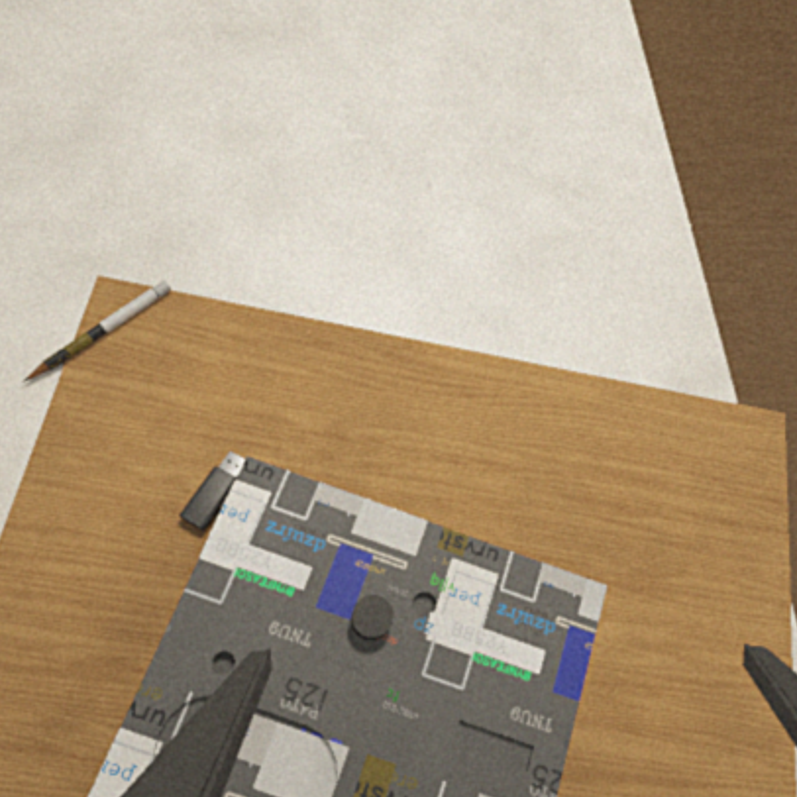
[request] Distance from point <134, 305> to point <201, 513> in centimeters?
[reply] 14.2
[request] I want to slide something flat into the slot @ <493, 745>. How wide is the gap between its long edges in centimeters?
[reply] 1.2
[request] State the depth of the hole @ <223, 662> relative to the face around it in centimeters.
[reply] 0.7
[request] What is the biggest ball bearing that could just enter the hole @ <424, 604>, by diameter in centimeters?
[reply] 1.3
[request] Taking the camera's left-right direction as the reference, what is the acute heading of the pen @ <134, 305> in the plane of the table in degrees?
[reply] 44
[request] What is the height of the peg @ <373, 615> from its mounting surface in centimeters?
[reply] 1.3
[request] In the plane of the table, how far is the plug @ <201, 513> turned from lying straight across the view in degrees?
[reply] 60
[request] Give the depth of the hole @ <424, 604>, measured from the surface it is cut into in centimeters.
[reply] 0.5
